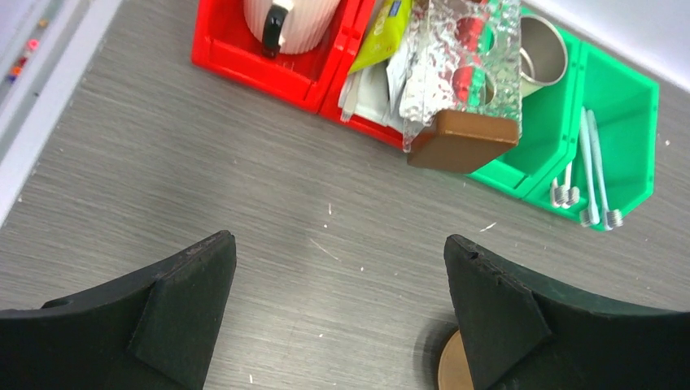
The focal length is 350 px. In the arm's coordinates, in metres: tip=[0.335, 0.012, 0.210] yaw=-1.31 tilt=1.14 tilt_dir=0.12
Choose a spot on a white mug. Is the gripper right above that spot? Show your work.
White mug: at (298, 26)
Going straight down, the gripper lands at: (279, 264)
Gap right in the picture ≈ -0.003 m
Gap up in the picture ≈ 0.203 m
Picture right, in the arm's axes = (cos(yaw), sin(yaw)) = (cos(-1.31), sin(-1.31)) = (0.258, -0.966)
Picture up, in the arm's axes = (-sin(yaw), cos(yaw)) = (0.966, 0.258)
Move = gap right · picture right + gap up · picture up = -0.003 · (0.258, -0.966) + 0.203 · (0.966, 0.258) = (0.195, 0.055) m
New position = tip + move = (0.335, 0.012) + (0.195, 0.055) = (0.530, 0.067) m
Length of the move = √(0.195² + 0.055²) = 0.203 m
Lined up (within 0.02 m)? 0.203 ≥ 0.02, so no
